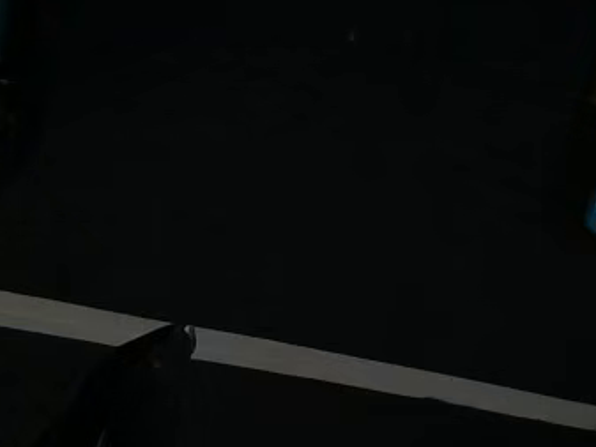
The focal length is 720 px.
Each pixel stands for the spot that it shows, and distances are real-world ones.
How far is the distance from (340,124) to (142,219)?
0.609 ft

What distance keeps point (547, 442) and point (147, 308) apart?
436 mm

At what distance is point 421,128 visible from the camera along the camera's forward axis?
60.9cm

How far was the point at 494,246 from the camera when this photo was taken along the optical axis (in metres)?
0.656

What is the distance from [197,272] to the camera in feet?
2.088

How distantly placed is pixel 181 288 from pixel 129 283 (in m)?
0.044

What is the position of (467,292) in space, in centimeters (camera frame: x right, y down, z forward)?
(16.1, 6.5, 67.0)

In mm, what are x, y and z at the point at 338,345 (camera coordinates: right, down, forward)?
(39, 114, 673)

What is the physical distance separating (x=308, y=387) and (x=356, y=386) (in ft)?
0.151

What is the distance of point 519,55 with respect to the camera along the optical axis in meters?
0.589

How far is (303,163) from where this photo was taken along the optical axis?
612mm

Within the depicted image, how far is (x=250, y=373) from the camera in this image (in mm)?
671

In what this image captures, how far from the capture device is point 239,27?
0.568m

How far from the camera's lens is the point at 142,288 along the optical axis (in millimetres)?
635

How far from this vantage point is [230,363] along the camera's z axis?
2.187 feet

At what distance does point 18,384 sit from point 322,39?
15.76 inches

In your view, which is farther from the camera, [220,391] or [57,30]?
[220,391]

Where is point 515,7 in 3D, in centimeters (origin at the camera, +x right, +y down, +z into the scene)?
(17.8, -17.6, 57.4)

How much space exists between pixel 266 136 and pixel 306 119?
0.121 feet
